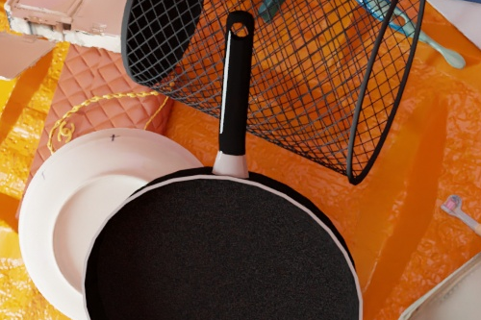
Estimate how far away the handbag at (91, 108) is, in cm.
82.0
